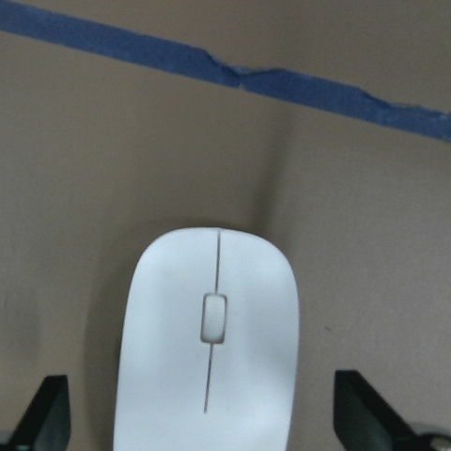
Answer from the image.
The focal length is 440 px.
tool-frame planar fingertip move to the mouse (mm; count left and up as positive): [-3, +19]
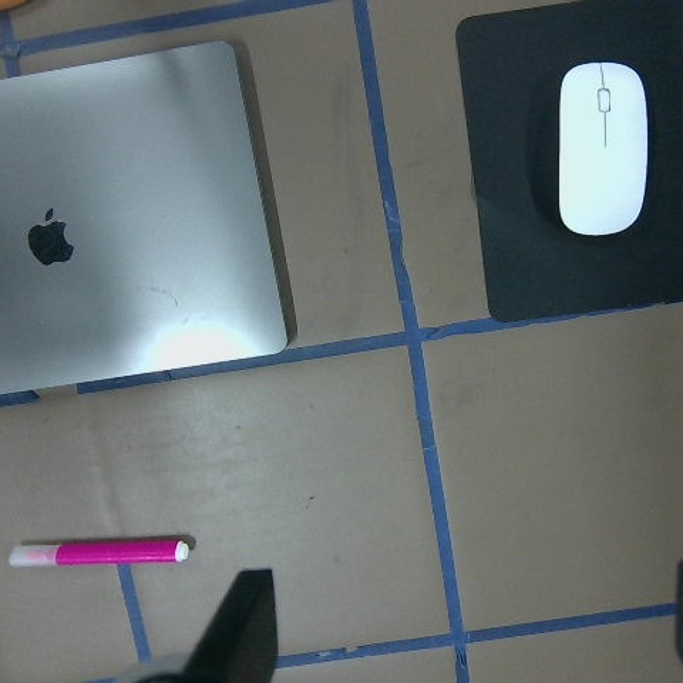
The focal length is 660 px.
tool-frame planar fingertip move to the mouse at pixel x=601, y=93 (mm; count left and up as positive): [-104, +189]
